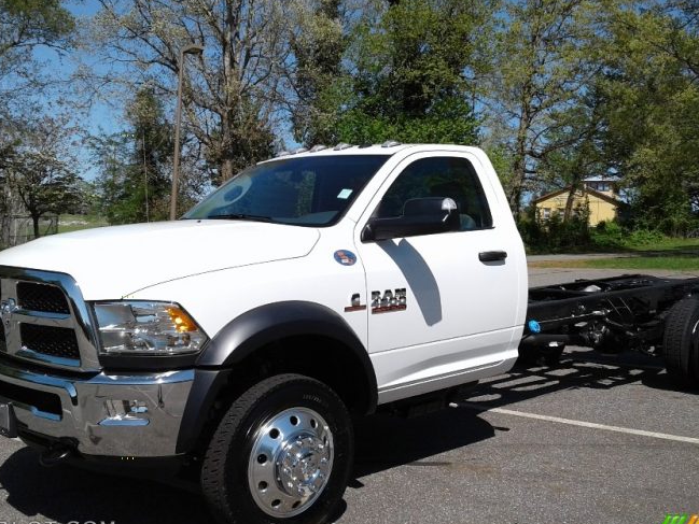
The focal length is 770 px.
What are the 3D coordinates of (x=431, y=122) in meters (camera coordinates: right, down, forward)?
(3.97, -6.79, 37.28)

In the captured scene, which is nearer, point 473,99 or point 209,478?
point 209,478

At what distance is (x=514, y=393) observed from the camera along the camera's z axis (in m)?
7.13

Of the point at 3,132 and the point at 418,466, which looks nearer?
the point at 418,466

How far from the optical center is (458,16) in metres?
38.0

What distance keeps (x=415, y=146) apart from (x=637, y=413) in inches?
123

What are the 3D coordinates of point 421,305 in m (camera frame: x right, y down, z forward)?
(0.42, 0.25, 4.49)

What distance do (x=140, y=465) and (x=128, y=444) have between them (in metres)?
0.13

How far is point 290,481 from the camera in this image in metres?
3.71

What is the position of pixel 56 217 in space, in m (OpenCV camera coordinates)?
(-18.13, -2.73, 47.35)

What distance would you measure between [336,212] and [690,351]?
404cm

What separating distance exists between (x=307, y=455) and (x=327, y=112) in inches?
1260

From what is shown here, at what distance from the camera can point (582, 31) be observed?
40619 millimetres

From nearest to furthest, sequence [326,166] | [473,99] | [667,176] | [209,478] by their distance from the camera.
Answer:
1. [209,478]
2. [326,166]
3. [667,176]
4. [473,99]

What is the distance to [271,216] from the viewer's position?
4609mm

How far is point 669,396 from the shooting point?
23.1 feet

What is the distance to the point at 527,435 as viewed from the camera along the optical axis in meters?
5.75

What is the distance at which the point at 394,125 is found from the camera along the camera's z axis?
37.1 m

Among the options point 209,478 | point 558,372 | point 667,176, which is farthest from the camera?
point 667,176

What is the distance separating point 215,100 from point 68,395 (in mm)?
32665

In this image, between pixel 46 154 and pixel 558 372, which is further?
pixel 46 154

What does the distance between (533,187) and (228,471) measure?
48105 mm

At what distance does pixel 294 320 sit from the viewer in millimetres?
3723
